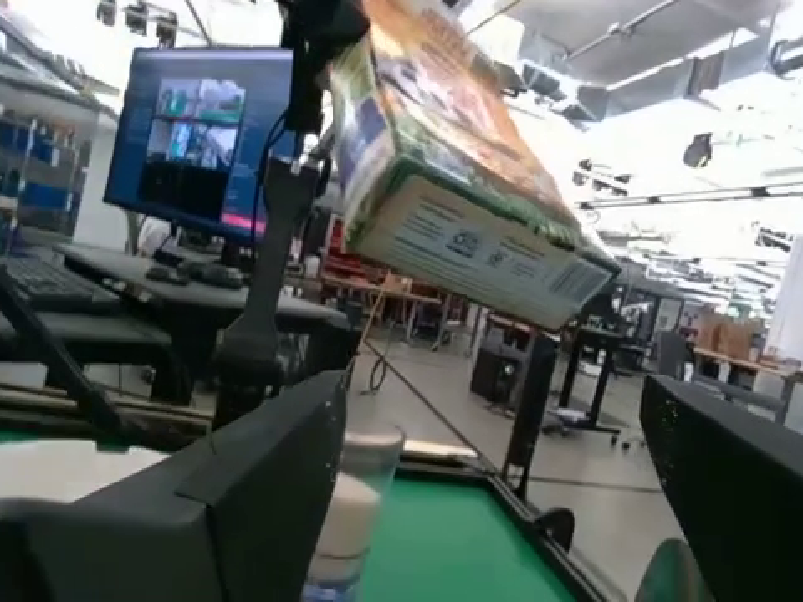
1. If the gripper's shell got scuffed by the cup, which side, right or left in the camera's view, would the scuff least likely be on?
right
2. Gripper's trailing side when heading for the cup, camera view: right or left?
right
